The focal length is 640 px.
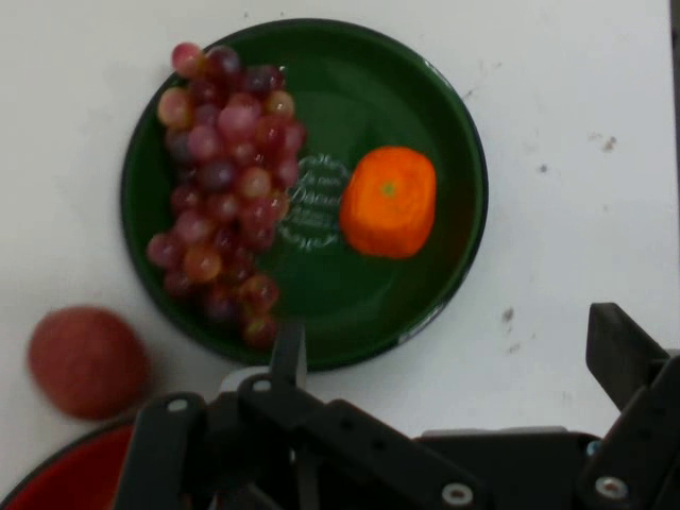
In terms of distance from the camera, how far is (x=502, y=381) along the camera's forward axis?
1.250ft

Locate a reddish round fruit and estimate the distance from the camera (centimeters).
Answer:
(85, 361), 33.6 centimeters

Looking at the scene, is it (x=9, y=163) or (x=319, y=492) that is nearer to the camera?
(x=319, y=492)

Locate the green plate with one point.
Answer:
(446,117)

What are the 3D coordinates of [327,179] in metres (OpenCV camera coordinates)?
(-0.008, -0.048, 0.410)

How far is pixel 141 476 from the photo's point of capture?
0.345ft

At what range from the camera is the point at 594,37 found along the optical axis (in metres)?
0.44

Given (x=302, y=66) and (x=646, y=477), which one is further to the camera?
(x=302, y=66)

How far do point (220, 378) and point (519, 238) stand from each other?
202 millimetres

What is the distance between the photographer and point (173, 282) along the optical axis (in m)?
0.36

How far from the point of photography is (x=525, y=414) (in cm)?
37.7

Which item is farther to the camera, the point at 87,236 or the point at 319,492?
the point at 87,236

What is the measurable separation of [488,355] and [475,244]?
0.07m

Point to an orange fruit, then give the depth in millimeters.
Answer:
(389,201), 357 millimeters

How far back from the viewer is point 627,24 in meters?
0.44

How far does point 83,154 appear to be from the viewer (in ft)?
1.35

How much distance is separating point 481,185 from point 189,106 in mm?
177

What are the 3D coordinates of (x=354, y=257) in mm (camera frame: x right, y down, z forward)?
(8, 2, 397)

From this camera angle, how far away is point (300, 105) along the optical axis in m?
0.42

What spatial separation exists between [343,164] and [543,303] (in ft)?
0.50
